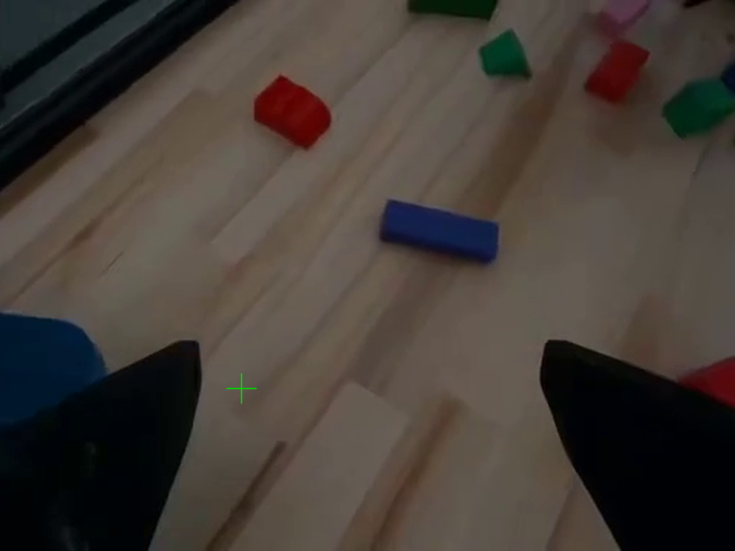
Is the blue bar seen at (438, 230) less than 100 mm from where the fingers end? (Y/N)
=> N.
